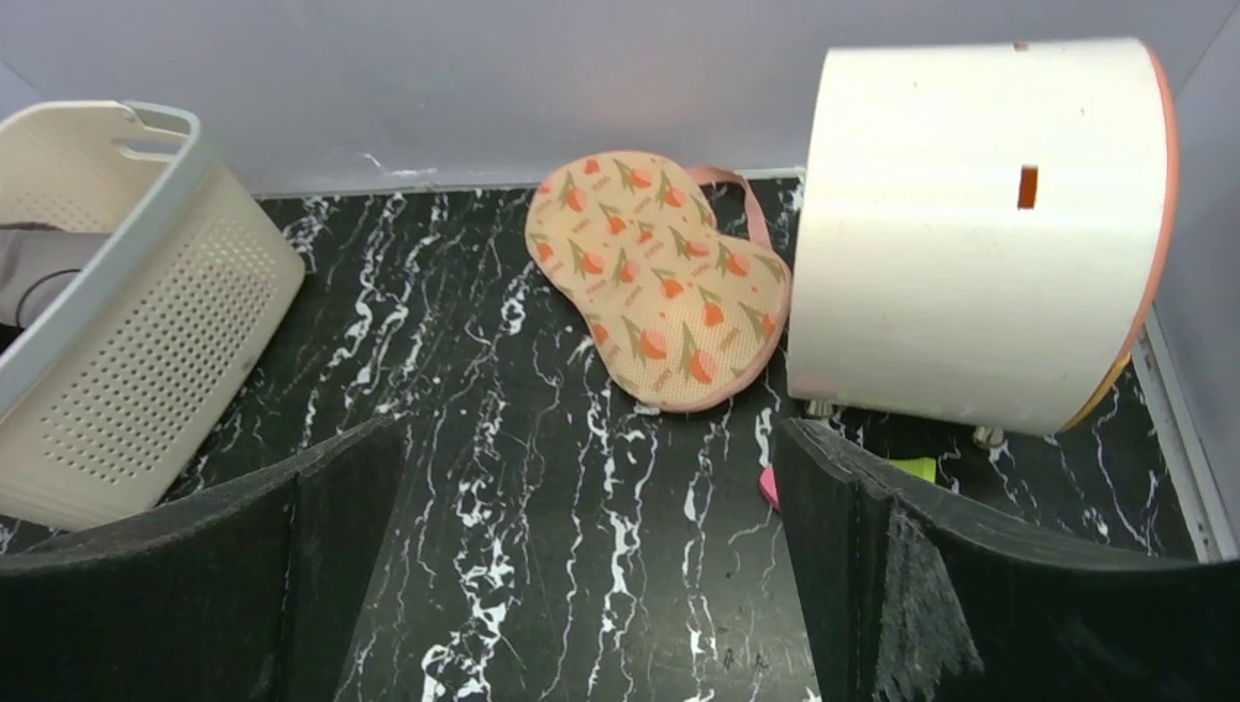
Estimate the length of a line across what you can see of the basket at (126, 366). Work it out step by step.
True size ≈ 21.8 cm
Edge pixels: (41, 315), (282, 315)
Size in pixels = 282 − 41 = 241 px
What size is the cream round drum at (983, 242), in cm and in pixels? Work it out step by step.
True size ≈ 21.9 cm
Edge pixels: (961, 421), (1009, 44)
Size in pixels = √((1009 − 961)² + (421 − 44)²) = 380 px
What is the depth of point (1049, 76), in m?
0.323
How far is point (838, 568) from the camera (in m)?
0.110
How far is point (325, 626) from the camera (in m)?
0.108
